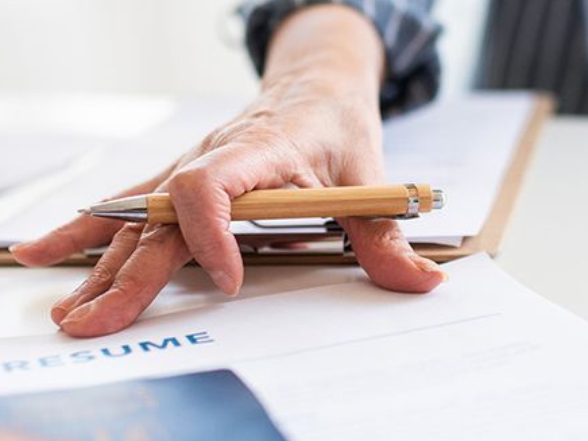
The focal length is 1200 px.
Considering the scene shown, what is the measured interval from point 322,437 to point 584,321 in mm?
156

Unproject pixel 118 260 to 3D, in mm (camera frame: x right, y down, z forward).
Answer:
(-87, 20, 615)

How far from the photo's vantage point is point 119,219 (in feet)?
2.06

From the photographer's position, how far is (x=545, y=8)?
1.31 m

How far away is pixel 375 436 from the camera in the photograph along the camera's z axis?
1.41 ft

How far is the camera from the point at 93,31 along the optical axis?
2.32m

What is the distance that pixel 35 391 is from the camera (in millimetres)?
485

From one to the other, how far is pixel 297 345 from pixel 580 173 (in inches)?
14.6

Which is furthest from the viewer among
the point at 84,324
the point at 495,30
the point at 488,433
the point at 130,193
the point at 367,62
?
the point at 495,30

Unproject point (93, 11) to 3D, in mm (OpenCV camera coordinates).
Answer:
(-372, -392, 2303)

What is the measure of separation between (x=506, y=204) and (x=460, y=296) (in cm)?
18

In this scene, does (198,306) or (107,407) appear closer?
(107,407)

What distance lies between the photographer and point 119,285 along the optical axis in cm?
58

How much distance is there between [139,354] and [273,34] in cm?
47

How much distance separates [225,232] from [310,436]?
0.17 m

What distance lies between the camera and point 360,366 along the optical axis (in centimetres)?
49

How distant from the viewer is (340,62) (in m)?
0.83

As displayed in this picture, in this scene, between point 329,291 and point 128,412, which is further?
point 329,291

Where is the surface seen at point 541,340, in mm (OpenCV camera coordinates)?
(105, 51, 505)

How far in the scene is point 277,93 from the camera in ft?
2.55

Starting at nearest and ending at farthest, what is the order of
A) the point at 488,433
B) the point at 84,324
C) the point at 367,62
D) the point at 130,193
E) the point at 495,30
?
the point at 488,433, the point at 84,324, the point at 130,193, the point at 367,62, the point at 495,30

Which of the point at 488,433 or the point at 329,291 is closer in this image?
the point at 488,433

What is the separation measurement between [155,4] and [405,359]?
1962 millimetres
